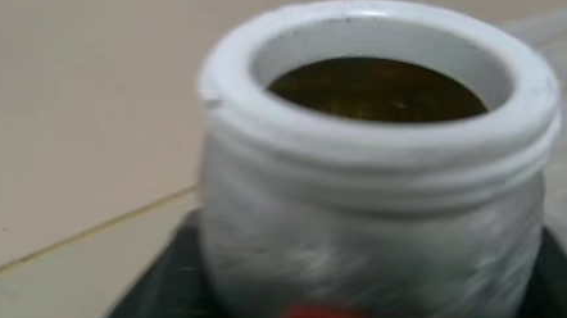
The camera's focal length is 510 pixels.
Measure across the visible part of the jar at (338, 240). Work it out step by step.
Physical span ≈ 4.3 cm
Endpoints: (201, 242), (540, 238)
Apparent span = √((540 − 201)² + (242 − 238)²) = 339 px
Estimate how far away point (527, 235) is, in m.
0.061
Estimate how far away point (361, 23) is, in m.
0.070
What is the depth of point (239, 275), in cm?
6.2
